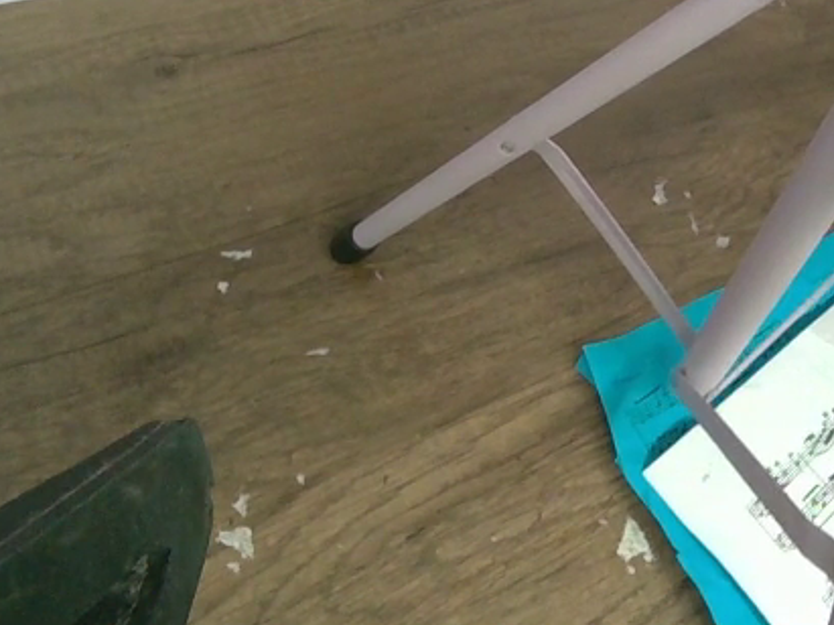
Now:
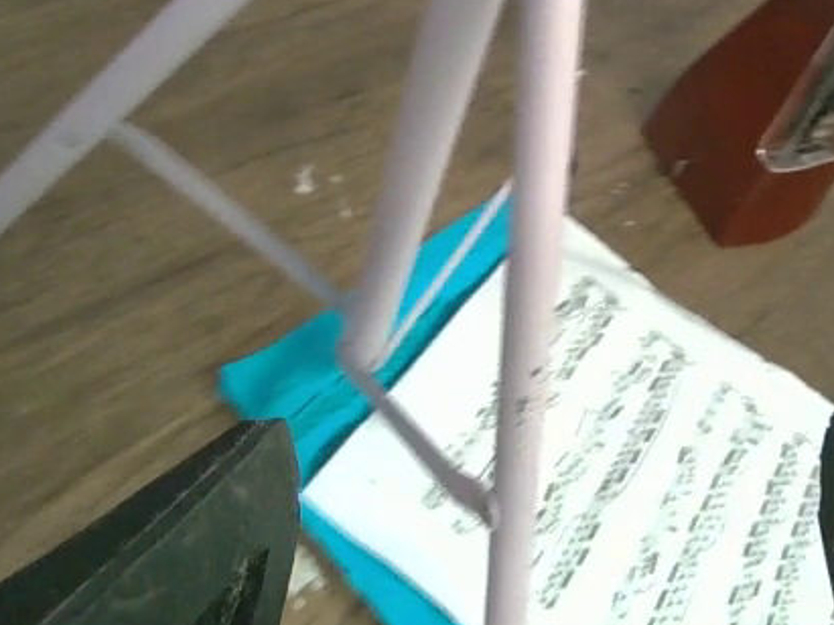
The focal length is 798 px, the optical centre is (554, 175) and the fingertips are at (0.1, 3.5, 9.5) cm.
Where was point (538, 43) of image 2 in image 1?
out of view
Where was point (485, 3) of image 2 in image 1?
out of view
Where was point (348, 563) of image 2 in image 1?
[678, 545]
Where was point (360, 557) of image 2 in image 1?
[691, 542]
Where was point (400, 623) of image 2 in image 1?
[719, 614]
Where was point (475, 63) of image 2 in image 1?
out of view
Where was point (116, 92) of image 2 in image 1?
[551, 116]
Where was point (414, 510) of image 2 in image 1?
[741, 515]
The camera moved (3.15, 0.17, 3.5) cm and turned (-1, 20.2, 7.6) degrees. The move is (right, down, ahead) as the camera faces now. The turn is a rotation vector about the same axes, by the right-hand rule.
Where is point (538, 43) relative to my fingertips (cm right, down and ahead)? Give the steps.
Same point in image 1: out of view, so can't triangulate
Depth by eye ≈ 16.7 cm
Right of the camera = (x − centre x) × depth ÷ focal length = (538 − 554) × 16.7 ÷ 798 = -0.3 cm
Down from the camera = (y − centre y) × depth ÷ focal length = (43 − 175) × 16.7 ÷ 798 = -2.8 cm
Offset = (right, down, depth) − fingertips = (-0.3, -2.8, 16.7) − (0.1, 3.5, 9.5) = (-0.4, -6.3, 7.2) cm
If I closed now, would that point be between the fingertips? no
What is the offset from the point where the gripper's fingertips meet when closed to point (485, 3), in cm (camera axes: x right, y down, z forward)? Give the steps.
Same point in image 1: out of view, so can't triangulate
Depth by eye ≈ 19.9 cm
Right of the camera = (x − centre x) × depth ÷ focal length = (485 − 554) × 19.9 ÷ 798 = -1.7 cm
Down from the camera = (y − centre y) × depth ÷ focal length = (3 − 175) × 19.9 ÷ 798 = -4.3 cm
Offset = (right, down, depth) − fingertips = (-1.7, -4.3, 19.9) − (0.1, 3.5, 9.5) = (-1.8, -7.8, 10.4) cm
If I closed now, would that point be between the fingertips? no
